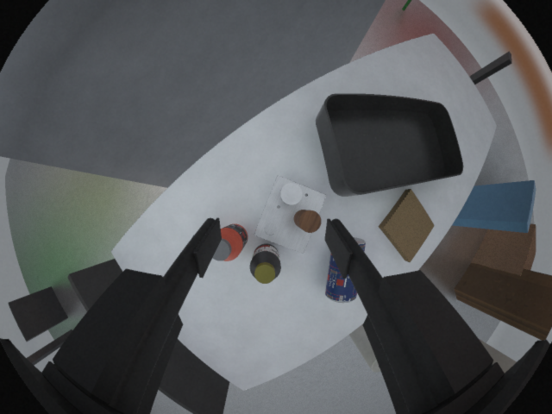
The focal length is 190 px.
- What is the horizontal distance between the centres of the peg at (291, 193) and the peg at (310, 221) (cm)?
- Around 5.1 cm
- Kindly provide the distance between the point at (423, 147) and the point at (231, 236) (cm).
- Around 50.8 cm
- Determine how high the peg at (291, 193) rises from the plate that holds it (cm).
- Around 2.8 cm
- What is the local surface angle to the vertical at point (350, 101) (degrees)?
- Around 0 degrees
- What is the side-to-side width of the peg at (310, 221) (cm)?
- Around 3.4 cm
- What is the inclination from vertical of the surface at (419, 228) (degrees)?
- Around 90 degrees
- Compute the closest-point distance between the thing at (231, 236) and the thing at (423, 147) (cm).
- Around 19.0 cm
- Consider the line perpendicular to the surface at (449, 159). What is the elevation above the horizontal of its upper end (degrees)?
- Around 0 degrees
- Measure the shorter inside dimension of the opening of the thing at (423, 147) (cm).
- Around 18.8 cm
